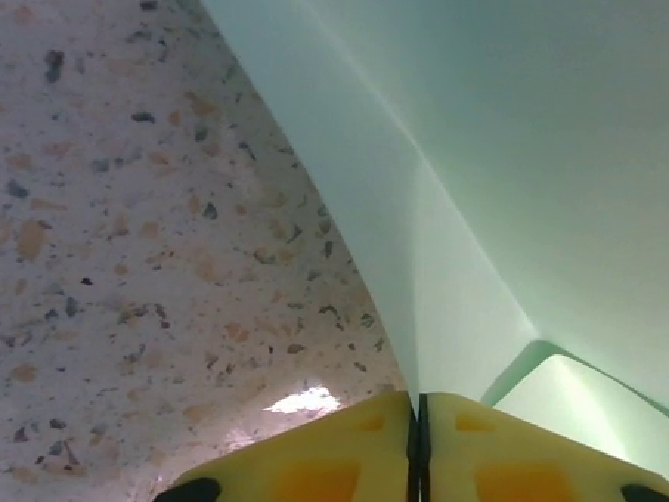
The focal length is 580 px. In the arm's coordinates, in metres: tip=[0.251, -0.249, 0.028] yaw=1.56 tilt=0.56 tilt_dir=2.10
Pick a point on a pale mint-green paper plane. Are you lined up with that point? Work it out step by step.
Pale mint-green paper plane: at (575, 121)
Going straight down, the gripper lands at: (373, 371)
Offset right in the image ≈ 0.042 m
Offset up in the image ≈ 0.046 m
Image right, in the arm's axes = (cos(yaw), sin(yaw)) = (cos(1.56), sin(1.56)) = (0.011, 1.000)
Image up, in the arm's axes = (-sin(yaw), cos(yaw)) = (-1.000, 0.011)
Move = offset right * image right + offset up * image up = 0.042 * (0.011, 1.000) + 0.046 * (-1.000, 0.011) = (-0.046, 0.043) m
Goal = tip + move = (0.251, -0.249) + (-0.046, 0.043) = (0.205, -0.206) m
Distance to move = sqrt((-0.046)^2 + 0.043^2) = 0.063 m
Lined up (within 0.02 m)? 0.063 >= 0.02, so no
